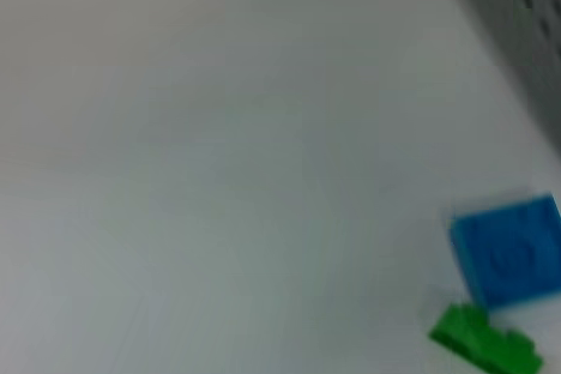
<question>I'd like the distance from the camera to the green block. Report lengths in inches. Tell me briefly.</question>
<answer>About 8.7 in from the camera.</answer>
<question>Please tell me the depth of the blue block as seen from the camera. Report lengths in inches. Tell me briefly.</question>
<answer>9.2 in or so.</answer>
